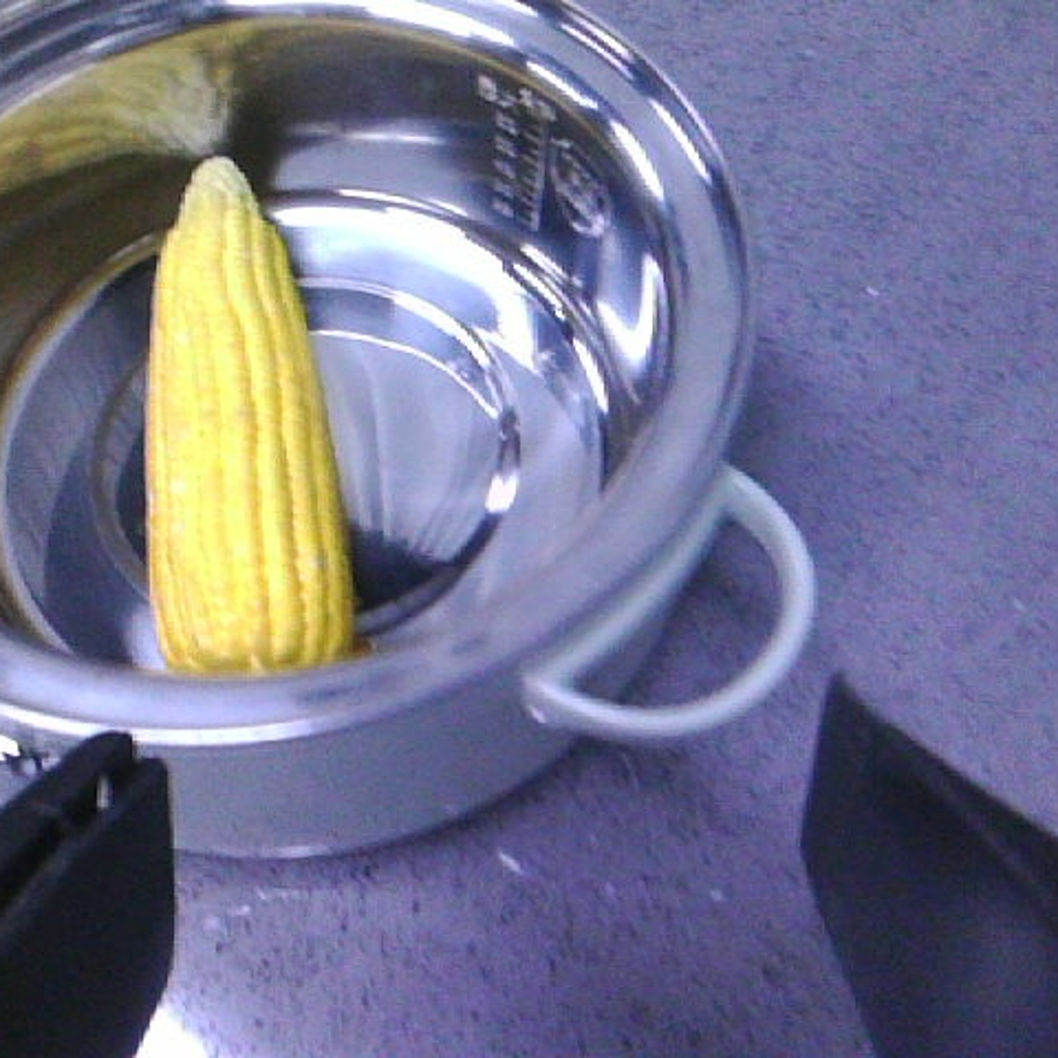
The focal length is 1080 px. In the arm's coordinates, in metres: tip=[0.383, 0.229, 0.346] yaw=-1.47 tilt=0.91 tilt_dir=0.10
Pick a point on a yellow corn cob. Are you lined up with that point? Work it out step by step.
Yellow corn cob: pixel (239, 444)
Where the gripper would land if lowered straight down: (490, 1032)
Gap right in the image ≈ -0.063 m
Gap up in the image ≈ 0.129 m
Image right, in the arm's axes = (cos(yaw), sin(yaw)) = (cos(-1.47), sin(-1.47)) = (0.101, -0.995)
Image up, in the arm's axes = (-sin(yaw), cos(yaw)) = (0.995, 0.101)
Move = gap right × image right + gap up × image up = -0.063 × (0.101, -0.995) + 0.129 × (0.995, 0.101) = (0.122, 0.076) m
Goal = tip + move = (0.383, 0.229) + (0.122, 0.076) = (0.505, 0.305) m
Length of the move = √(0.122² + 0.076²) = 0.144 m
Lined up (within 0.02 m)? 0.144 ≥ 0.02, so no
